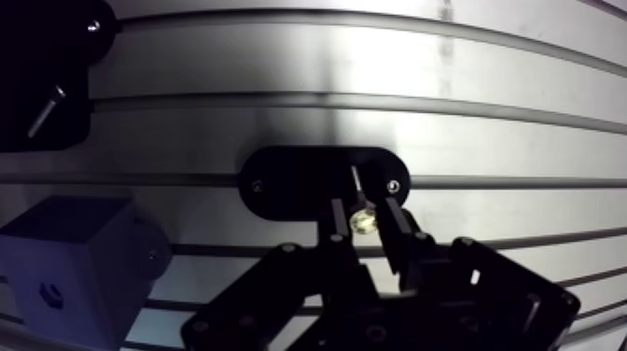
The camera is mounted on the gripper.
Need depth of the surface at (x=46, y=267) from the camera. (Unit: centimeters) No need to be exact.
Around 16 cm.
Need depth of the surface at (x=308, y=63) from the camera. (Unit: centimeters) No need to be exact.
Around 20 cm.
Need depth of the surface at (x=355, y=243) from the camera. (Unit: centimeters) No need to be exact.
Around 24 cm.
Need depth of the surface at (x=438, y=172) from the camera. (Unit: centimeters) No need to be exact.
Around 22 cm.
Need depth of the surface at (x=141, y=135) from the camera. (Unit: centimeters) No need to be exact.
Around 21 cm.
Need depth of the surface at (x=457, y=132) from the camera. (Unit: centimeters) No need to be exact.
Around 21 cm.
